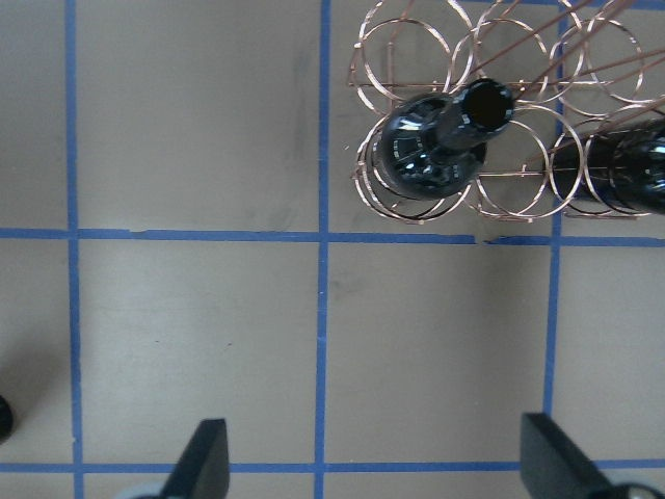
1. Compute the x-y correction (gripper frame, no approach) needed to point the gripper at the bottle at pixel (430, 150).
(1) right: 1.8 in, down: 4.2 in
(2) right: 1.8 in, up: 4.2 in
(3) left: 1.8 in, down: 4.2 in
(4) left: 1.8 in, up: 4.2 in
2
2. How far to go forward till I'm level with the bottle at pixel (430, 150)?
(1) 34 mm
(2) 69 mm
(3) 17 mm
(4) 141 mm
4
